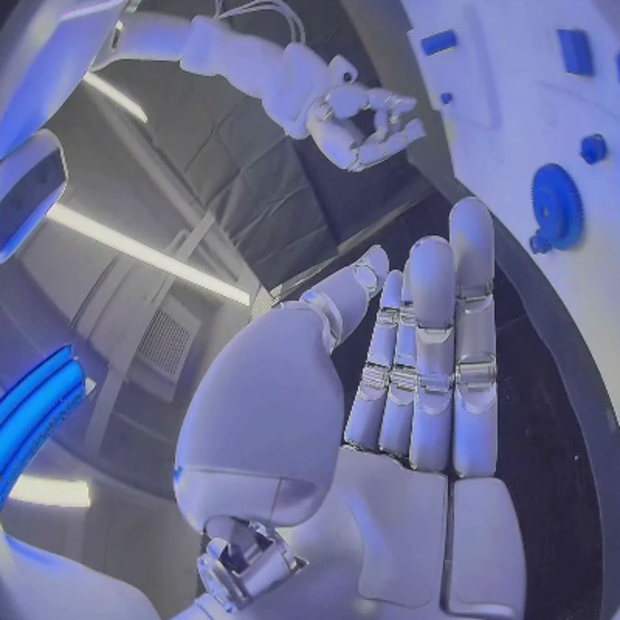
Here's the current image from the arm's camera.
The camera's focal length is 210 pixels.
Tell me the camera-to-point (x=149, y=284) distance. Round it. ~155 centimetres
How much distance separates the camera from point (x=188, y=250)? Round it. ~179 centimetres
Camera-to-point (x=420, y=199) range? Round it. ~99 centimetres
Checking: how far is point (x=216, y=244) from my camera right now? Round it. ~239 centimetres
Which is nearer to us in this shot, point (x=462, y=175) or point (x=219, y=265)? point (x=462, y=175)
